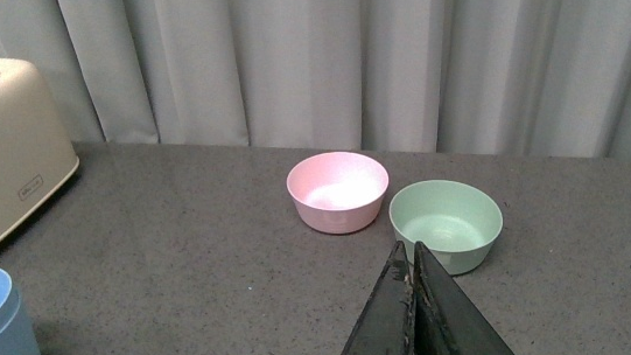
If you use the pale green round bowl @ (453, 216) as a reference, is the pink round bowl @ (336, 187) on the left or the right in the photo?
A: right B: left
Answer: B
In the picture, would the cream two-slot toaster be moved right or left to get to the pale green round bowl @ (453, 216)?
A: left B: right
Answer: B
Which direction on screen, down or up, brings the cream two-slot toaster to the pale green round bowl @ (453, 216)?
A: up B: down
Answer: B
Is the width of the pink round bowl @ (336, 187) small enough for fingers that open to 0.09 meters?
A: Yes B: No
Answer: B
